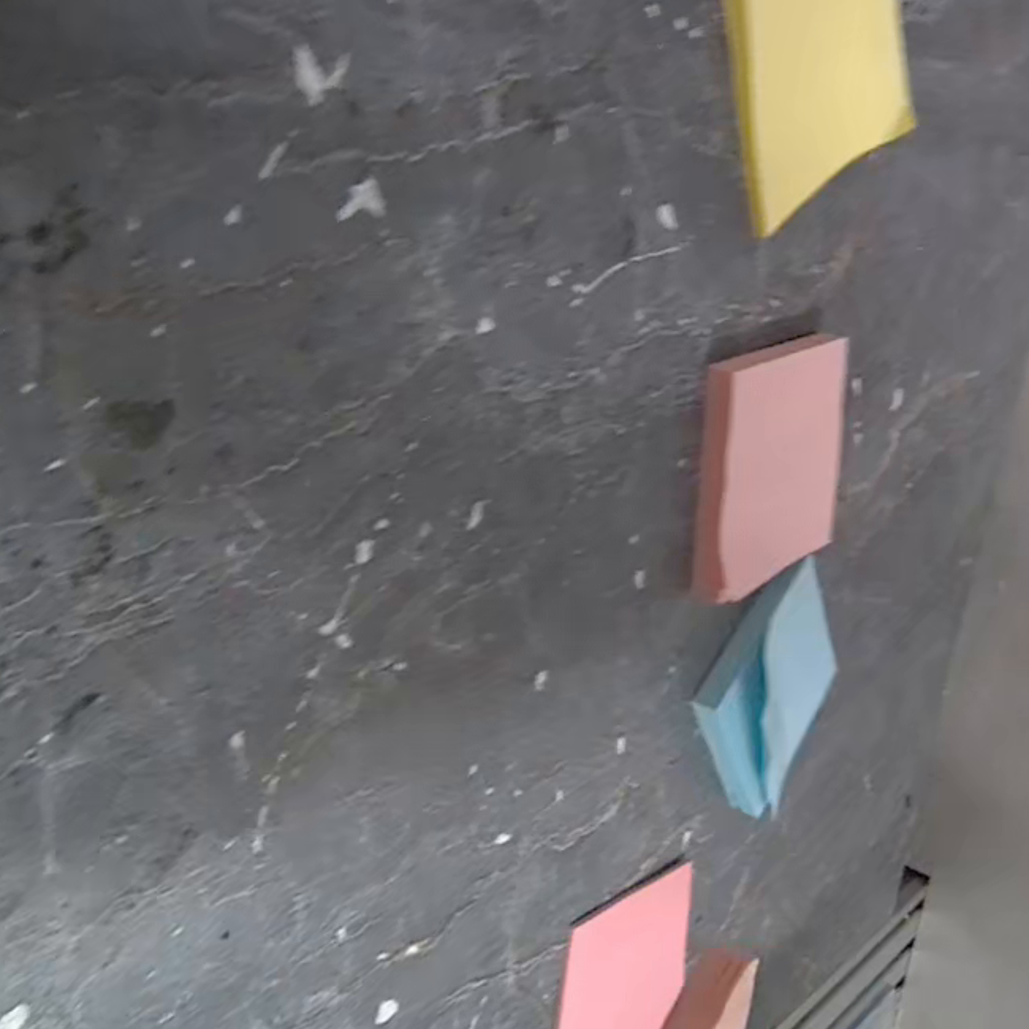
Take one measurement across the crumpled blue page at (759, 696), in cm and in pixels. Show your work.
Physical size ≈ 9.0 cm
Endpoints: (720, 786), (816, 567)
Size in the image = √((816 − 720)² + (786 − 567)²) = 239 px
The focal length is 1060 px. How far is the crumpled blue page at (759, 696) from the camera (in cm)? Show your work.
Depth = focal length × physical size ÷ size in the image = 1060 × 9.0 ÷ 239 = 39.9 cm
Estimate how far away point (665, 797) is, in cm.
39.5
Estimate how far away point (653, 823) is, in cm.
39.1
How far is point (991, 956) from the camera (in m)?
0.732
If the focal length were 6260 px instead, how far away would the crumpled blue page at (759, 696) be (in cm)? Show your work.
Depth = focal length × physical size ÷ size in the image = 6260 × 9.0 ÷ 239 = 235.7 cm
